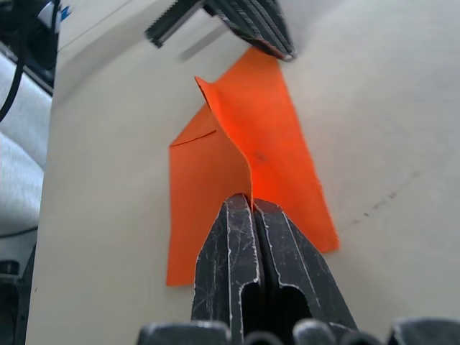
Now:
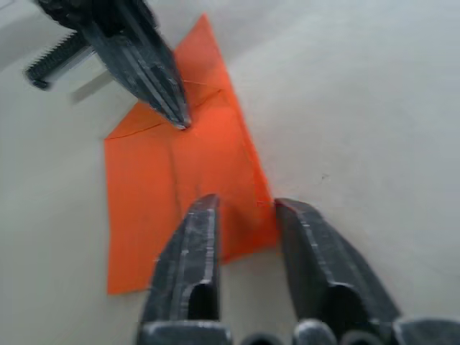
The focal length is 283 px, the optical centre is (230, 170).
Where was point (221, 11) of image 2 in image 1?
[299, 22]
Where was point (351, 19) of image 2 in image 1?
[446, 20]
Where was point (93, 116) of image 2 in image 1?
[176, 124]
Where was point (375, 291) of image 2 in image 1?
on the gripper
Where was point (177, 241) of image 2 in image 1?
on the gripper
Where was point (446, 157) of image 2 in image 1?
out of view
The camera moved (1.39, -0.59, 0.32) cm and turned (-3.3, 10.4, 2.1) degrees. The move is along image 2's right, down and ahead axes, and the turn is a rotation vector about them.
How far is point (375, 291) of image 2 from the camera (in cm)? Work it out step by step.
In image 1: it moves with the camera, so can't triangulate
Depth: about 6.2 cm
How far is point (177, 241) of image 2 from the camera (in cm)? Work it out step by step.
In image 1: it moves with the camera, so can't triangulate
Depth: about 7.0 cm
